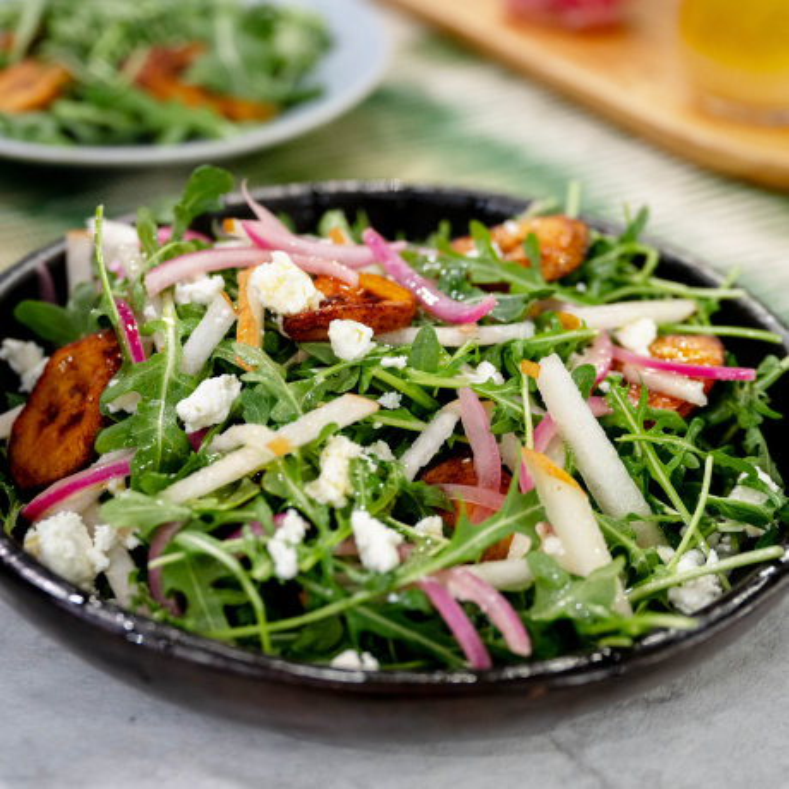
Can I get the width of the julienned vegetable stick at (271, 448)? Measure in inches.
0.3 inches
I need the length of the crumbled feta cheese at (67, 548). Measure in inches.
0.8 inches
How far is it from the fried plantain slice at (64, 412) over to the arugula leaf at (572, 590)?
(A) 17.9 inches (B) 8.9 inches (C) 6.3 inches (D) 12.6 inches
(C)
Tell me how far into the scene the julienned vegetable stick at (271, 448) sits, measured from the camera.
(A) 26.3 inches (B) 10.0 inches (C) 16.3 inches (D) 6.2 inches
(C)
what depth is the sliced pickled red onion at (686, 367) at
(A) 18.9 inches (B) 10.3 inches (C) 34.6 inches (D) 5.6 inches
(A)
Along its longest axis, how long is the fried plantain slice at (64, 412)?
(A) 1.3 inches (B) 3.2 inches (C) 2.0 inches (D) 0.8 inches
(C)
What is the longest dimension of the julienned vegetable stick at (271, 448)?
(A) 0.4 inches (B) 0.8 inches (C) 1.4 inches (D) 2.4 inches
(D)
